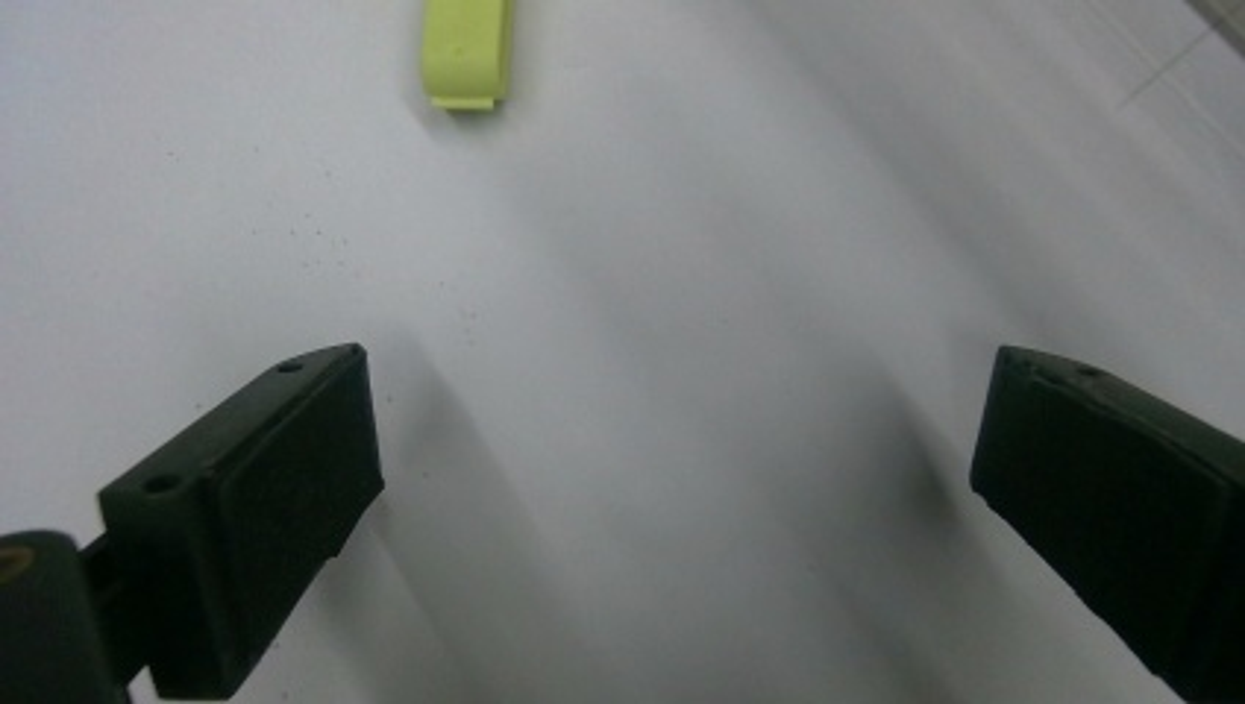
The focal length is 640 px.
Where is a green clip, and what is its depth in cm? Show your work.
Location: (465, 57)
Edge pixels: (424, 55), (509, 55)
Apparent size = 509 − 424 = 85 px
Actual size ≈ 1.4 cm
Depth = focal length × actual size ÷ apparent size = 640 × 1.4 ÷ 85 = 10.5 cm
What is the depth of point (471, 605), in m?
0.098
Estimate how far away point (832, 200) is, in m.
0.112
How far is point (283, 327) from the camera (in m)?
0.105
